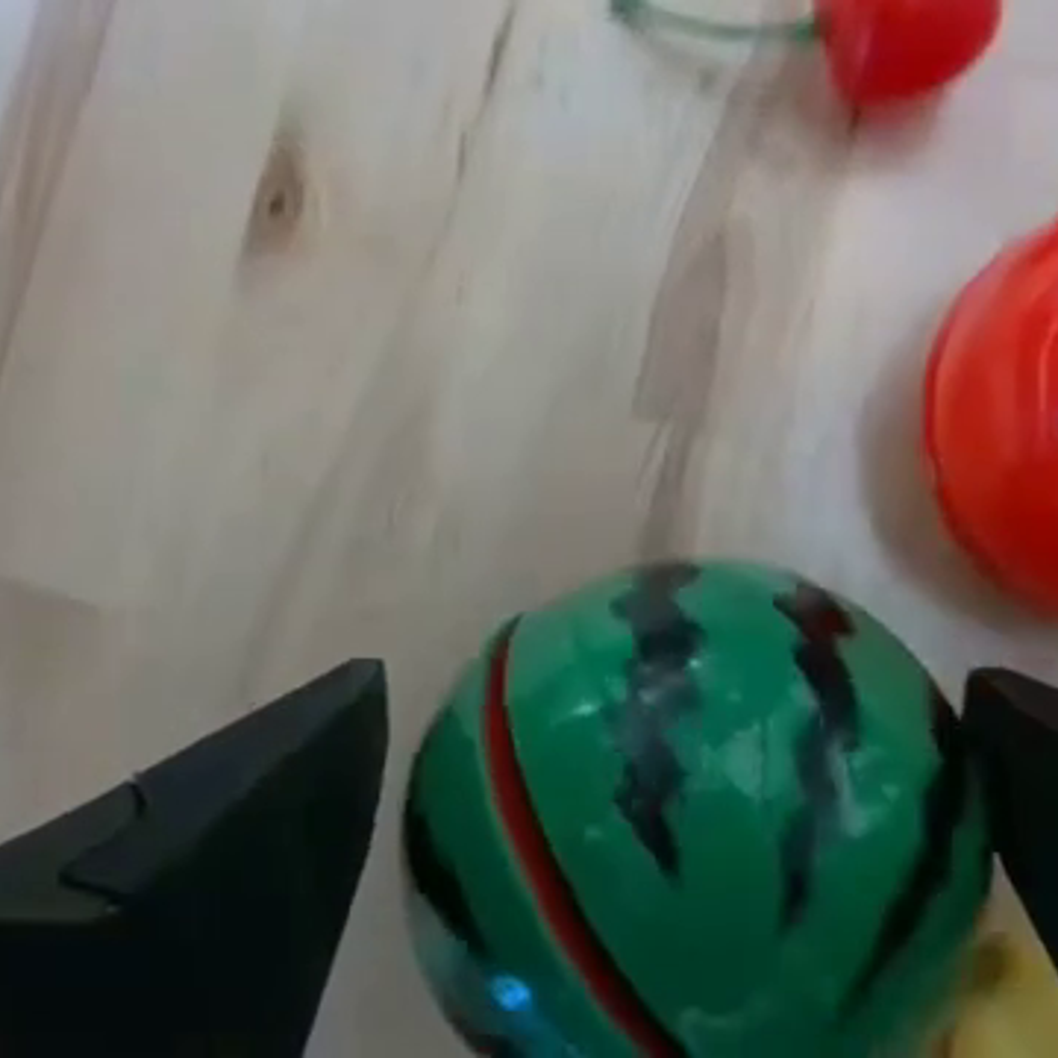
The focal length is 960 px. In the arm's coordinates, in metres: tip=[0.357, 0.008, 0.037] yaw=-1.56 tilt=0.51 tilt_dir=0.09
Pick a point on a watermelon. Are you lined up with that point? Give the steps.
Watermelon: pixel (689, 777)
Spot straight below the gripper: (681, 704)
Gap right in the picture ~ 0.000 m
Gap up in the picture ~ -0.006 m
Picture right, in the arm's axes = (cos(yaw), sin(yaw)) = (cos(-1.56), sin(-1.56)) = (0.011, -1.000)
Picture up, in the arm's axes = (-sin(yaw), cos(yaw)) = (1.000, 0.011)
Move = gap right * picture right + gap up * picture up = 0.000 * (0.011, -1.000) + (-0.006) * (1.000, 0.011) = (-0.006, 0.000) m
New position = tip + move = (0.357, 0.008) + (-0.006, 0.000) = (0.351, 0.008) m
Distance to move = sqrt((-0.006)**2 + 0.000**2) = 0.006 m
Lined up (within 0.02 m)? 0.006 < 0.02, so yes
